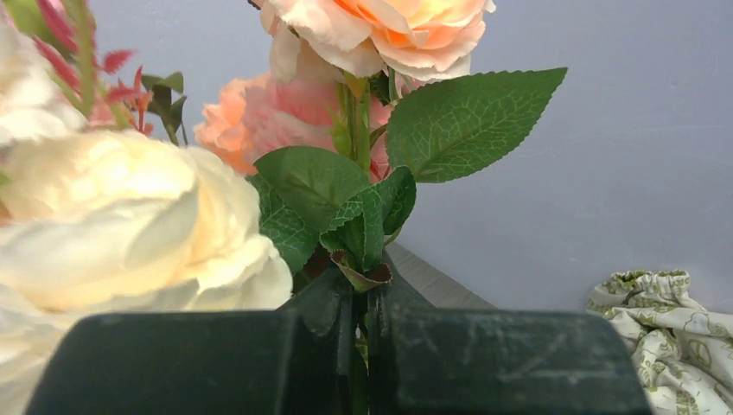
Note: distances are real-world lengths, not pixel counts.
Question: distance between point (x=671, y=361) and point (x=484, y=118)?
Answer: 0.505 m.

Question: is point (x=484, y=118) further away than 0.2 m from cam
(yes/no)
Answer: No.

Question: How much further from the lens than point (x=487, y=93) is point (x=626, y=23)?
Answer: 0.314 m.

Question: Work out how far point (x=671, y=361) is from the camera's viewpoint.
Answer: 0.428 m.

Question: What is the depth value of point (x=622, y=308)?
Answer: 0.488 m.

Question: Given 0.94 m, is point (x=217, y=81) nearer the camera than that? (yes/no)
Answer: Yes.

